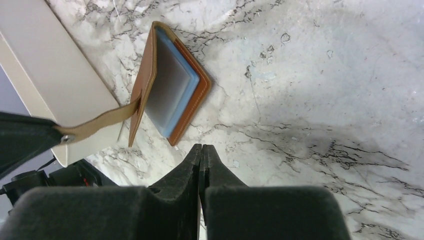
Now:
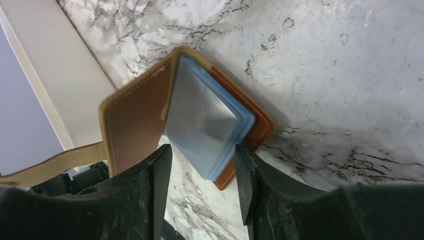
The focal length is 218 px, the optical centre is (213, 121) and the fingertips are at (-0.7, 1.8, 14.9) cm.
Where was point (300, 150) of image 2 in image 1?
[290, 142]
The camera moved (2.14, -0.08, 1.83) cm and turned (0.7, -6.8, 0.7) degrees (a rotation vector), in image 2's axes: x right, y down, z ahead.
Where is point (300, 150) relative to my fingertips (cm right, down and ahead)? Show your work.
In image 1: (290, 142)
Lens distortion: small
Corrected for the turn = (290, 142) rotated by (-0.7, 6.8, -0.7) degrees = (321, 145)
Parallax in x = 321 − 300 = 21 px
Pixels from centre = 321 − 213 = 108 px
Depth = (focal length × move right − pixels from centre × move ahead) ÷ parallax = (218 × 2.14 − 108 × 1.83) ÷ 21 = (466.52 − 197.64) ÷ 21 = 268.88 ÷ 21 = 12.8 cm
Right of the camera = (x − centre x) × depth ÷ focal length = (300 − 213) × 12.8 ÷ 218 = 5.1 cm
Down from the camera = (y − centre y) × depth ÷ focal length = (150 − 121) × 12.8 ÷ 218 = 1.7 cm
From the fingertips = (right, down, depth) − fingertips = (5.1, 1.7, 12.8) − (-0.7, 1.8, 14.9) = (5.8, -0.1, -2.1) cm
Between the fingers? no
